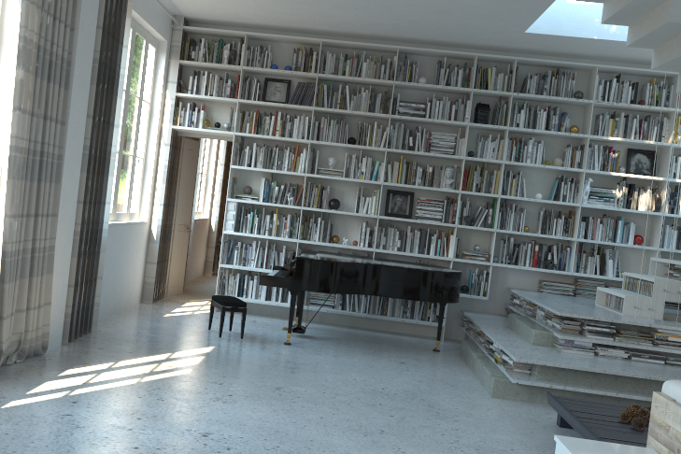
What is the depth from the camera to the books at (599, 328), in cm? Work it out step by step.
Edges: (582, 328), (615, 330)
Physical span across the line of sight: about 28.7 cm
Apparent span = sqrt((615 - 582)^2 + (330 - 328)^2) = 33 px
Focal length: about 830 px
Distance = focal length * physical span / apparent span = 830 * 28.7 / 33 = 721.8 cm
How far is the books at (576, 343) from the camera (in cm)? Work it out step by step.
Edges: (556, 341), (592, 344)
Physical span across the line of sight: about 30.4 cm
Apparent span = sqrt((592 - 556)^2 + (344 - 341)^2) = 36 px
Distance = focal length * physical span / apparent span = 830 * 30.4 / 36 = 700.9 cm
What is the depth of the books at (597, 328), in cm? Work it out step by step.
Edges: (582, 327), (615, 330)
Physical span across the line of sight: about 28.3 cm
Apparent span = sqrt((615 - 582)^2 + (330 - 327)^2) = 33 px
Distance = focal length * physical span / apparent span = 830 * 28.3 / 33 = 711.8 cm
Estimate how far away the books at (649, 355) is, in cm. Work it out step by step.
Edges: (629, 353), (665, 358)
Physical span across the line of sight: about 29.9 cm
Apparent span = sqrt((665 - 629)^2 + (358 - 353)^2) = 36 px
Distance = focal length * physical span / apparent span = 830 * 29.9 / 36 = 689.4 cm
